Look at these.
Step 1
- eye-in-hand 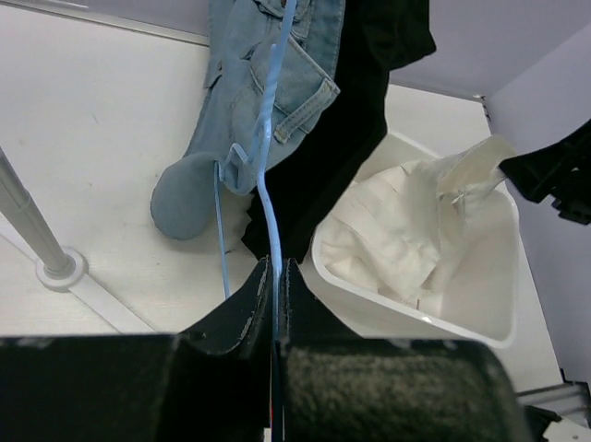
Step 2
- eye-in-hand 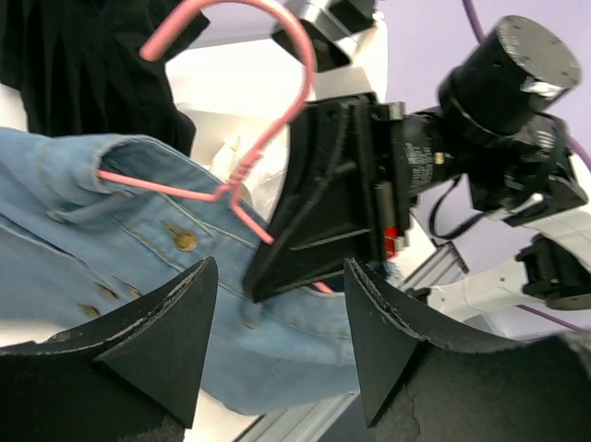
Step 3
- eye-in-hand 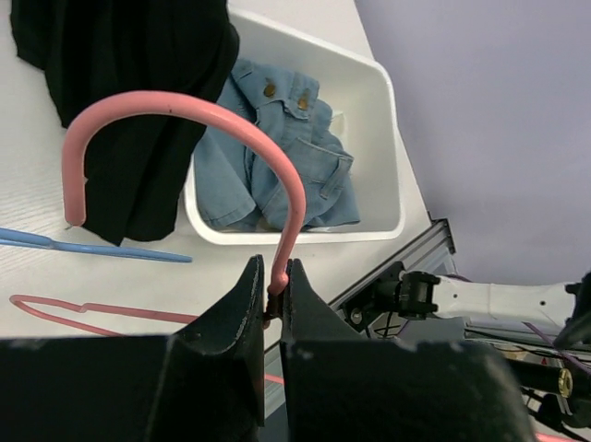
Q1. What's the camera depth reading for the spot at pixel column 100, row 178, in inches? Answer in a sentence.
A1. The z-distance from the camera to the spot at pixel column 100, row 178 is 12.2 inches.

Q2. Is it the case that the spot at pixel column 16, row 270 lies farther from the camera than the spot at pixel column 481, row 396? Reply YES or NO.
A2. YES

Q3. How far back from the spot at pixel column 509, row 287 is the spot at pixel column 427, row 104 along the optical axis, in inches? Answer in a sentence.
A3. The spot at pixel column 427, row 104 is farther from the camera than the spot at pixel column 509, row 287 by 10.8 inches.

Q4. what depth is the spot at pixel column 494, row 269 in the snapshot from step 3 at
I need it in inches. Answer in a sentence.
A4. Seen from the camera, the spot at pixel column 494, row 269 in the snapshot from step 3 lies at a depth of 34.1 inches.

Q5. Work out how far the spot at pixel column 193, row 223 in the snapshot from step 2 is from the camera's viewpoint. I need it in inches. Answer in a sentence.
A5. The spot at pixel column 193, row 223 in the snapshot from step 2 sits 9.3 inches from the camera.

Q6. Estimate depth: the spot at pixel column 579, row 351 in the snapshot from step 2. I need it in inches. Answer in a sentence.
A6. The spot at pixel column 579, row 351 in the snapshot from step 2 is at a depth of 1.3 inches.

